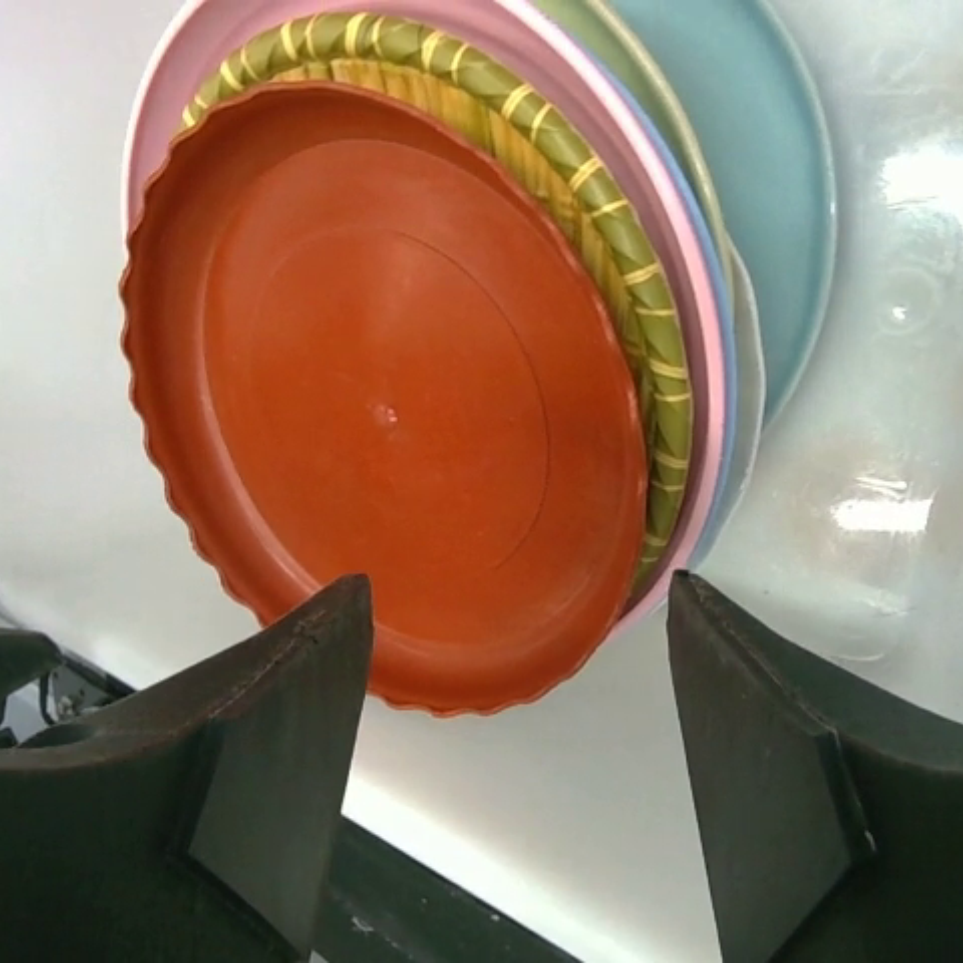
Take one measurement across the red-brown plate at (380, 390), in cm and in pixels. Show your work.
True span ≈ 16.8 cm
Edge pixels: (247, 96), (522, 700)
Apparent span = √((522 - 247)² + (700 - 96)²) = 664 px
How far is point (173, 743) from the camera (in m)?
0.070
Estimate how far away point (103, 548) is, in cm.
35.0
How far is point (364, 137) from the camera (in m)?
0.190
